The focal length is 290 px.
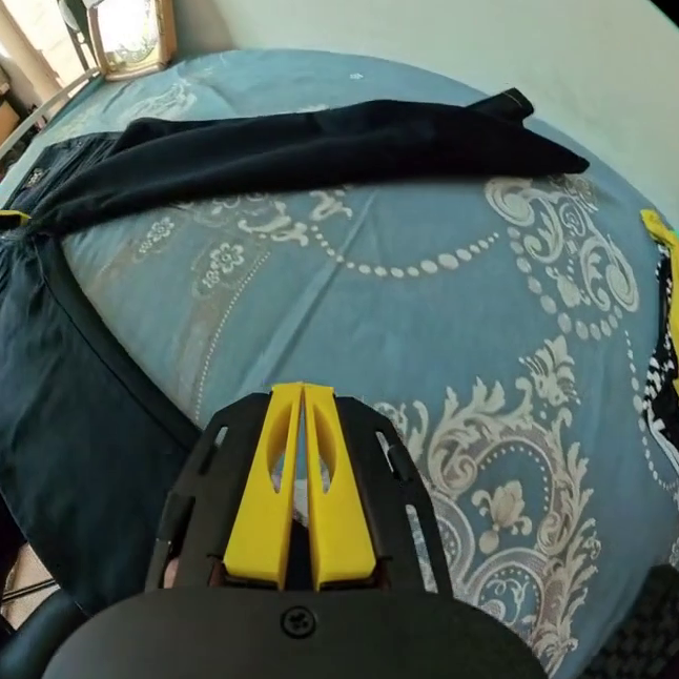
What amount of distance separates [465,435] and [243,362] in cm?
24.0

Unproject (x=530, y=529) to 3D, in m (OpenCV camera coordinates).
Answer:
(0.208, 0.182, 0.231)

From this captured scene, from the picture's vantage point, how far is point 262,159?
39.3 cm

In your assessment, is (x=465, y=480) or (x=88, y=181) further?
(x=88, y=181)

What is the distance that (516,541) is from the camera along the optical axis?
0.227 meters

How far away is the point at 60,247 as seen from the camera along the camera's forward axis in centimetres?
38.6

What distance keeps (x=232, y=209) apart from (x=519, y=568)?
564 millimetres

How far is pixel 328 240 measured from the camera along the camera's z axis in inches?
14.21

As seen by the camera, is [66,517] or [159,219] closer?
[66,517]

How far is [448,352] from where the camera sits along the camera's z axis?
30.3cm

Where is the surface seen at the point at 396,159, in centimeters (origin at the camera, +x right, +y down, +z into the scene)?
(8.7, -26.2, 39.1)

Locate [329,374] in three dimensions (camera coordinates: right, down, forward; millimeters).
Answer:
(-10, 35, 293)

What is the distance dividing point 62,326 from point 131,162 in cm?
32.3

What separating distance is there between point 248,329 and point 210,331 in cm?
4.5

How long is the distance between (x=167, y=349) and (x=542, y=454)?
1.426 ft

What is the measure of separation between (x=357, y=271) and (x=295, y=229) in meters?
0.102

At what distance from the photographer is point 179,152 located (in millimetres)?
411

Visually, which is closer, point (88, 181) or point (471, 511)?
point (471, 511)

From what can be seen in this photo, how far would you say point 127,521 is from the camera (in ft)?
0.709

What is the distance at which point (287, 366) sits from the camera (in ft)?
0.975

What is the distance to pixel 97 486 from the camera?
0.227 m
